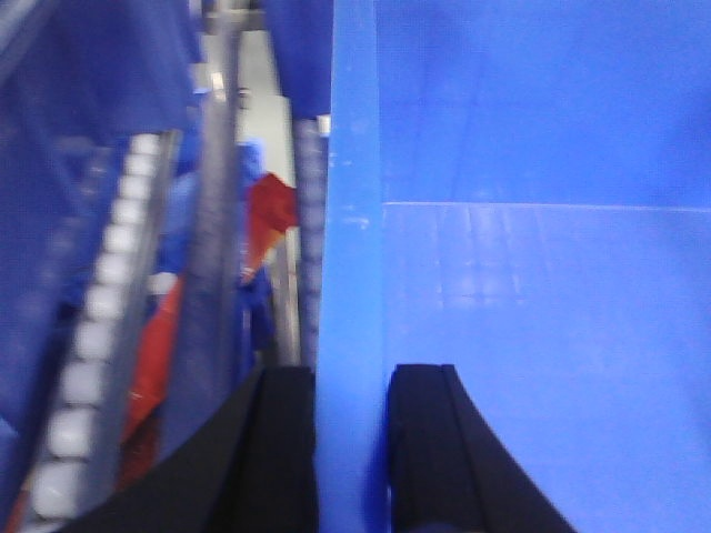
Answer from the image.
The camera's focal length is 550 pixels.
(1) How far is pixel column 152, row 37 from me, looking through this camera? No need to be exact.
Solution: 0.49 metres
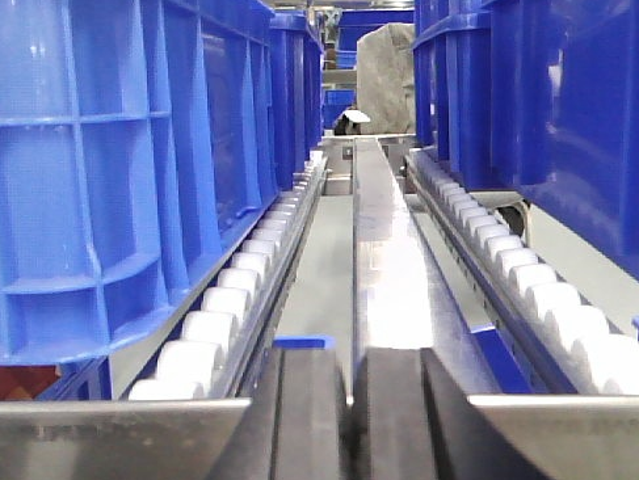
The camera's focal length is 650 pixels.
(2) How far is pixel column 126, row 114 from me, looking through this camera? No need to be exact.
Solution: 0.25 metres
